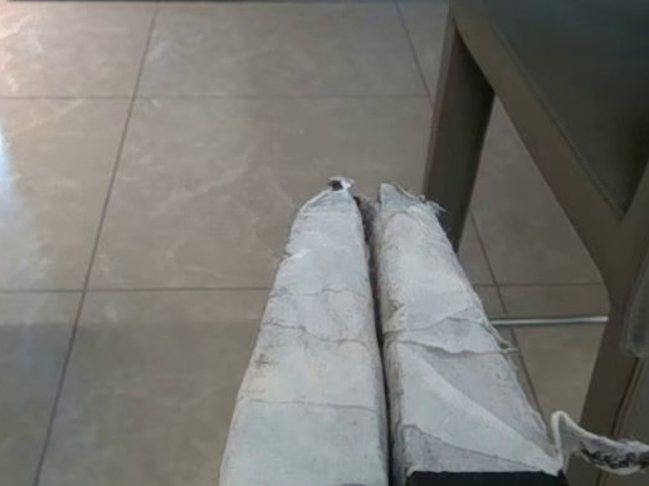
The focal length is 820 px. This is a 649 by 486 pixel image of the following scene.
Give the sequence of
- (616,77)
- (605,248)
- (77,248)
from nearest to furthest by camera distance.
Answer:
(605,248), (616,77), (77,248)

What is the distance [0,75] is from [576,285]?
1.242 metres

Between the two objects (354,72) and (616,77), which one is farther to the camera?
(354,72)

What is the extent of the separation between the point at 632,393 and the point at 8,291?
99.5cm

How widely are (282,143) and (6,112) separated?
558 millimetres

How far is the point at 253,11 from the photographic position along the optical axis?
6.665ft

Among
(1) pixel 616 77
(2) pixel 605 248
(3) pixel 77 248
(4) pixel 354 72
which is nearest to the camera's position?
(2) pixel 605 248

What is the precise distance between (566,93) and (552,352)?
713mm

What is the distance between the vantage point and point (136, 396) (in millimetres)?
1031

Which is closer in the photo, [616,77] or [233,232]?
[616,77]

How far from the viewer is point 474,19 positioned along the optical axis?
0.615 m

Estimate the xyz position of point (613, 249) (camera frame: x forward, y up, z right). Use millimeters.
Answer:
(388, -3, 135)

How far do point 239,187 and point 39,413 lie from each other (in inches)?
22.05

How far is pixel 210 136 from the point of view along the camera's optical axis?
1.548m

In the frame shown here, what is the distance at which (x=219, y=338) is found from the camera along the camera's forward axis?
1.121 metres

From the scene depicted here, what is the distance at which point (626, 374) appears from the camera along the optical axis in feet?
1.268

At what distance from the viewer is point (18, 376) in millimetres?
1047

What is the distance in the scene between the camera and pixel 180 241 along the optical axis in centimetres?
128.8

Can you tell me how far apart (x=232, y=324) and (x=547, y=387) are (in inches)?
17.07

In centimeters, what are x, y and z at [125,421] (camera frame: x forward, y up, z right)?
(99.7, -22.1, -24.7)

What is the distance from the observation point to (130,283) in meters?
1.205

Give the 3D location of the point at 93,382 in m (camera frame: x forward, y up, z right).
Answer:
(1.046, -0.181, -0.300)
